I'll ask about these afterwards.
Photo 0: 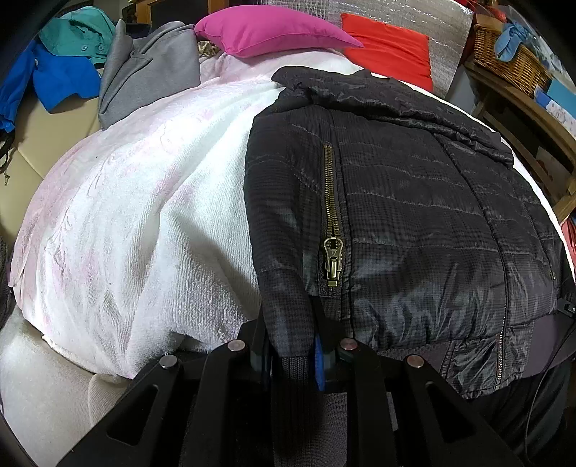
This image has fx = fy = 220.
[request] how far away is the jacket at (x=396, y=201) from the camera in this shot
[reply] 15.6 cm
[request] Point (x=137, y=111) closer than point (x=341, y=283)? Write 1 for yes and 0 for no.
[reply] 0
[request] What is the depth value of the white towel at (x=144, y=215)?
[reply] 15.1 cm
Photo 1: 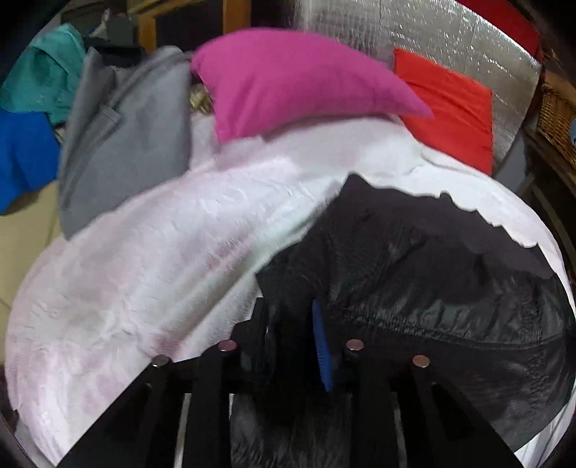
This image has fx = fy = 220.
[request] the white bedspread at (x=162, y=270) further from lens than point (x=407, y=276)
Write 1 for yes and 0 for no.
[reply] 1
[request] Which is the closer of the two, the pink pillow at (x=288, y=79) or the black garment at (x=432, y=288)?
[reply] The black garment
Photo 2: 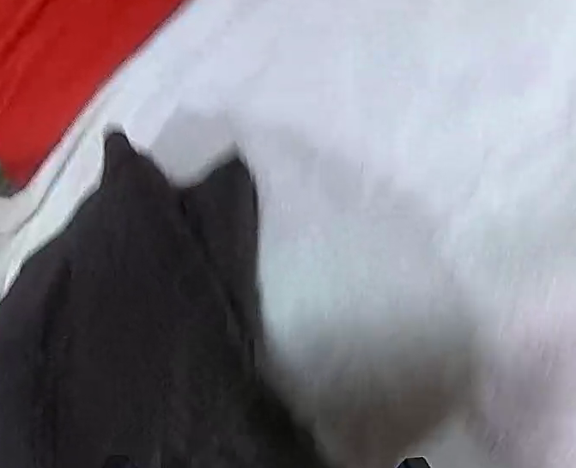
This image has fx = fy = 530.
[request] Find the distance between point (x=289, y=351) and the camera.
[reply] 21.0 cm
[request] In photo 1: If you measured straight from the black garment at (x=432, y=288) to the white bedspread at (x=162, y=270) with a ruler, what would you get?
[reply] 25.1 cm
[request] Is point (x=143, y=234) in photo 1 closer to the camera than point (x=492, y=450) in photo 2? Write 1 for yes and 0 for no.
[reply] 0
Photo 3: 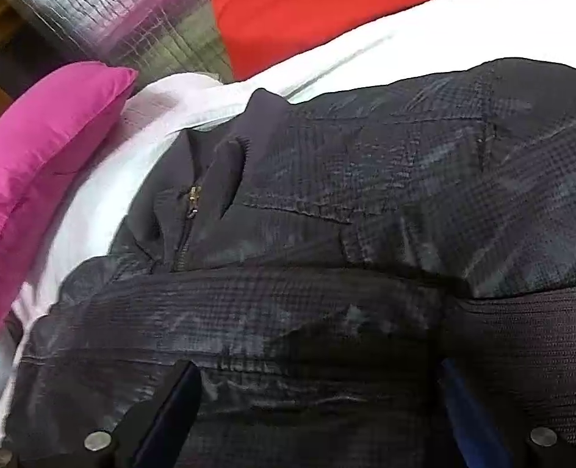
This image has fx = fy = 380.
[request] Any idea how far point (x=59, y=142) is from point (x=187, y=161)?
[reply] 13.7 cm
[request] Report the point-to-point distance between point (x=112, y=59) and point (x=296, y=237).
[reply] 76.4 cm
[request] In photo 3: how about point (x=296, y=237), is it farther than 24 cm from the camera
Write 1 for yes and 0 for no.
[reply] 0
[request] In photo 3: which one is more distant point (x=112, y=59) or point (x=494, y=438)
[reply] Point (x=112, y=59)
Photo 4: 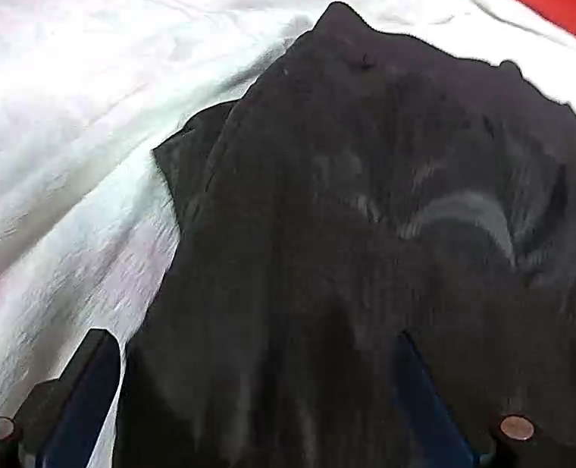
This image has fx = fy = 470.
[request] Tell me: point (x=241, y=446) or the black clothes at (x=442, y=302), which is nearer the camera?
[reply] Point (x=241, y=446)
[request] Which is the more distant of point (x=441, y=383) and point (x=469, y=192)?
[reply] Point (x=469, y=192)
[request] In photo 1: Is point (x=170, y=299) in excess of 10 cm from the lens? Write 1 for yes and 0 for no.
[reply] 1
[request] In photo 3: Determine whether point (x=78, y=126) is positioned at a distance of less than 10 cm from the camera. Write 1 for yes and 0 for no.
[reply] 0
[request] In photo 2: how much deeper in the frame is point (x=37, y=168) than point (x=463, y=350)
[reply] 53.8 cm
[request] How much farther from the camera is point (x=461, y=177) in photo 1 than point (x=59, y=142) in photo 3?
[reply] 7.0 cm
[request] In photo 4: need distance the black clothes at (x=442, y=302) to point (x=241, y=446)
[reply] 9.2 cm
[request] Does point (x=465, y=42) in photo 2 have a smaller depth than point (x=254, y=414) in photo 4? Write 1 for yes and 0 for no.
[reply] 0
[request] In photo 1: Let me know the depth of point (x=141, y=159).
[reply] 27.2 cm
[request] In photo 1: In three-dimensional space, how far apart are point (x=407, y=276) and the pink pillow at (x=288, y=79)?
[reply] 25.3 cm
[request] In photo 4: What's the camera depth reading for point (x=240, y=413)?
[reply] 12.0 cm
